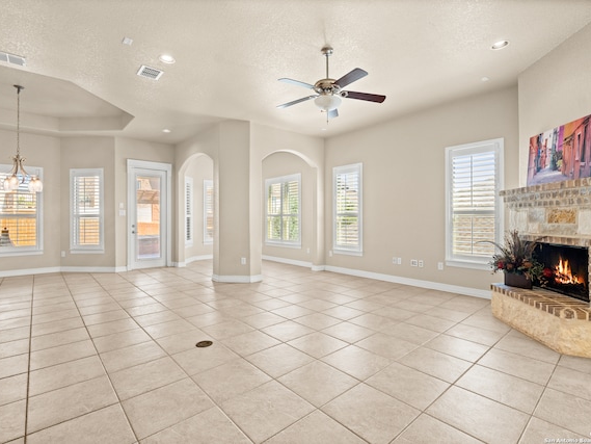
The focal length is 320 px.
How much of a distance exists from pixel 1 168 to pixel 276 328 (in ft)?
22.9

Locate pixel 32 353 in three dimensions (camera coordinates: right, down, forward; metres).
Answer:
(-2.45, 1.22, 3.00)

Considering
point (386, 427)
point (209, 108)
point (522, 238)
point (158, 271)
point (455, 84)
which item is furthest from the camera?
point (158, 271)

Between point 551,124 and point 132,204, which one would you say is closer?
point 551,124

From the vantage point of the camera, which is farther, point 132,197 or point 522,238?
point 132,197

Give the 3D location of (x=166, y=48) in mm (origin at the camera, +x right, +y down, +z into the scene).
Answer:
(-1402, -1889, 3471)

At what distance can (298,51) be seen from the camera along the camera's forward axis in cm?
350

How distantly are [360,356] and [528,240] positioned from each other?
2456mm

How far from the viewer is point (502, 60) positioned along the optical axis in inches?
146

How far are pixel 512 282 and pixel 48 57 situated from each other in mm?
5935

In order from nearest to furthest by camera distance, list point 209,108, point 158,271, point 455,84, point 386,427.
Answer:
point 386,427
point 455,84
point 209,108
point 158,271

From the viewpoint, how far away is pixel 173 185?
8120 millimetres

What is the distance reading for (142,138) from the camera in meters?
7.52

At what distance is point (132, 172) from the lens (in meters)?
7.54

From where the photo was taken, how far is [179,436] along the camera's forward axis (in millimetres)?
1833

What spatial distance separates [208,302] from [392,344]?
2761mm

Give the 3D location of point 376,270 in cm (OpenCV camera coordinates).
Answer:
(161, 97, 627)

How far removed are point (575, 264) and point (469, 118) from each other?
2.64 m

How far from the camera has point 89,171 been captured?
7.30 meters

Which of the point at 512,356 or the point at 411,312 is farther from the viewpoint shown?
the point at 411,312

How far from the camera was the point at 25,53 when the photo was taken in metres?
3.51

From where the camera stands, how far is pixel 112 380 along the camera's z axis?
8.13 ft

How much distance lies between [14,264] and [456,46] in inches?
350
